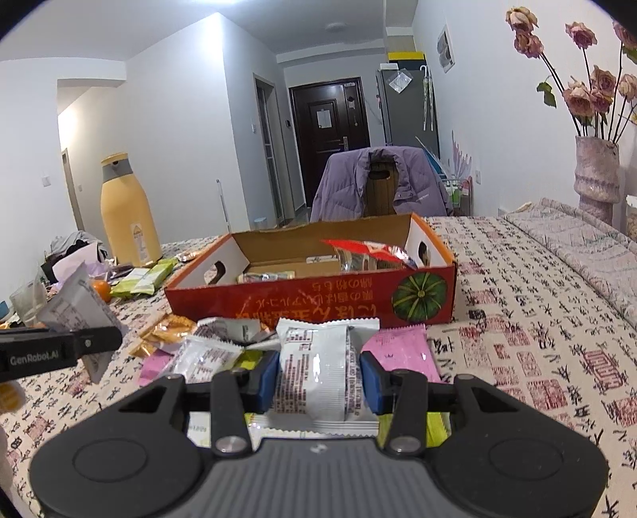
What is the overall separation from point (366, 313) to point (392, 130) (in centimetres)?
300.8

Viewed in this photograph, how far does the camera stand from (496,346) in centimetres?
25.3

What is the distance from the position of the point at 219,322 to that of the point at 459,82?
89.47 inches

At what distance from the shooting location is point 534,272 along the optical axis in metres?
0.371

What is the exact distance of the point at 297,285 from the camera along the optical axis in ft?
0.966

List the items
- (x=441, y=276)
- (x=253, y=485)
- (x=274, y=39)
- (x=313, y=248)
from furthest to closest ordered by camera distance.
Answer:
(x=274, y=39)
(x=313, y=248)
(x=441, y=276)
(x=253, y=485)

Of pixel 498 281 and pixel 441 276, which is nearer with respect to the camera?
pixel 441 276

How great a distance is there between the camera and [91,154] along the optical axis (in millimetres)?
2709

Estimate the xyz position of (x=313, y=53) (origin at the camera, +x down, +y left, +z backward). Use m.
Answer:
(-3.617, 0.091, -3.528)

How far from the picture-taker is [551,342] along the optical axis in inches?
9.29

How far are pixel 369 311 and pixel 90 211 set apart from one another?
4381 millimetres

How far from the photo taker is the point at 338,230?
0.497m

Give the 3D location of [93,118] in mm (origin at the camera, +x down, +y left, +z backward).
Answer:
(-2169, 2908, -2490)

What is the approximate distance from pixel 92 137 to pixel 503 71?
4.258 m

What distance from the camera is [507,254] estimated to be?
0.443m

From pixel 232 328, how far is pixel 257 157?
3328mm

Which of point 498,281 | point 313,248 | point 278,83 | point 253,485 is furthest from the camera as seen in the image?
point 278,83

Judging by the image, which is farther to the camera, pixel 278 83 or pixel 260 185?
pixel 278 83

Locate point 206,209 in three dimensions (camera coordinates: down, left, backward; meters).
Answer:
(-0.820, 1.199, -2.891)

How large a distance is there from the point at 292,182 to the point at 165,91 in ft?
8.026

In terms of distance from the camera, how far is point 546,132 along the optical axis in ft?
2.449

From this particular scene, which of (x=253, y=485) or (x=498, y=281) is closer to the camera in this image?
(x=253, y=485)

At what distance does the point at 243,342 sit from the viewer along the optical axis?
278 mm
